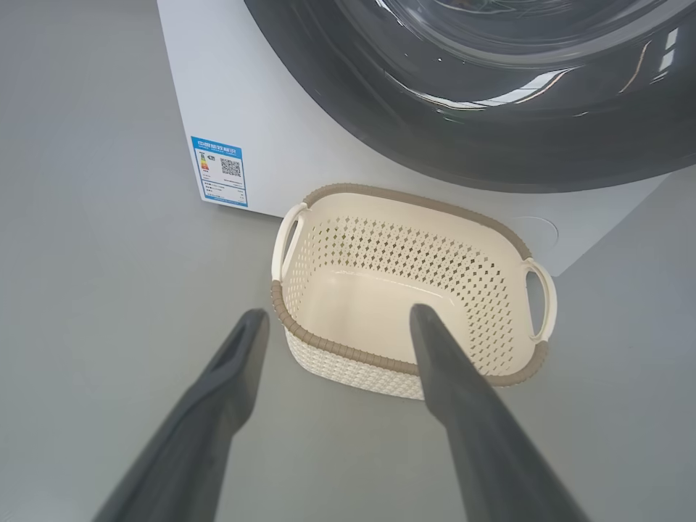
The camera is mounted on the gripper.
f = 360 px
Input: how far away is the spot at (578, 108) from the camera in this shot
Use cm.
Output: 29.2 cm
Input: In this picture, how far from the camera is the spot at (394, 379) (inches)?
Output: 13.2 in
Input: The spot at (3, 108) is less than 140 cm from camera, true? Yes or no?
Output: yes
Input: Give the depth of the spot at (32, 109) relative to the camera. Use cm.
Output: 59.9 cm
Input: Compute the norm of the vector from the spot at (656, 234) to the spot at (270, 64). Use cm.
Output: 78.9 cm
